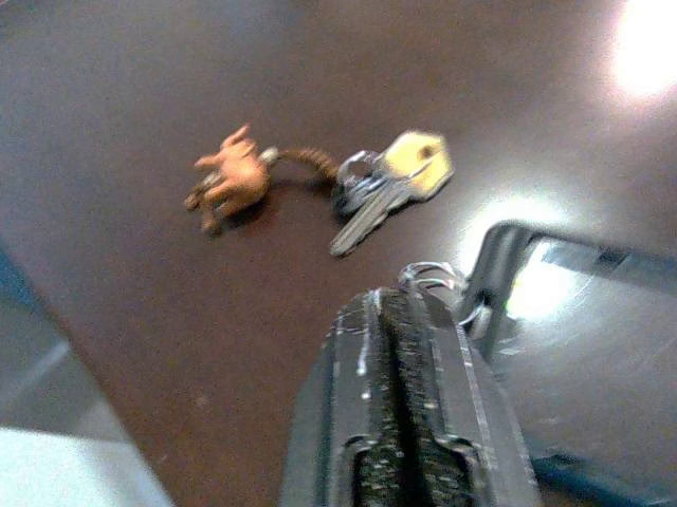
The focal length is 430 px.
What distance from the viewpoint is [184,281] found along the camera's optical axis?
6.17 inches

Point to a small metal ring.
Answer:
[428,277]

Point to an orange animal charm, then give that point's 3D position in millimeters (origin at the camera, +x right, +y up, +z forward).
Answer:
(227, 180), at (-42, 26, 159)

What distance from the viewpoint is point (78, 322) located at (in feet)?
0.515

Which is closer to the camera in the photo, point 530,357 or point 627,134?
point 530,357

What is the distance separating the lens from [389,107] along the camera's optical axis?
0.176 meters

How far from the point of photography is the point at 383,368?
7.3cm

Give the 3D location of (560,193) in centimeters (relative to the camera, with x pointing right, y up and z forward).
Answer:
(7.2, 1.9, 14.2)

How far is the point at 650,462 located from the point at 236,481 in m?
0.102

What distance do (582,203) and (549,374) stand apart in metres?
0.059

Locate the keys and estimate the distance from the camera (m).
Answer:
(394, 174), 0.155 m

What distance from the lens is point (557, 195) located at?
0.142m

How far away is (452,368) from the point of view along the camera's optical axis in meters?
0.071

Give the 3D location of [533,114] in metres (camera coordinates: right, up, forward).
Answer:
(0.072, 0.051, 0.161)

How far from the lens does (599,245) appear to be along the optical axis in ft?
0.422

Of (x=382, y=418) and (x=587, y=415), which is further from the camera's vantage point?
(x=587, y=415)

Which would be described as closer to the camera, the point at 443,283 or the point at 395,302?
the point at 395,302

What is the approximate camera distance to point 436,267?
13.9 centimetres

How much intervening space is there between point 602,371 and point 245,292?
109 mm
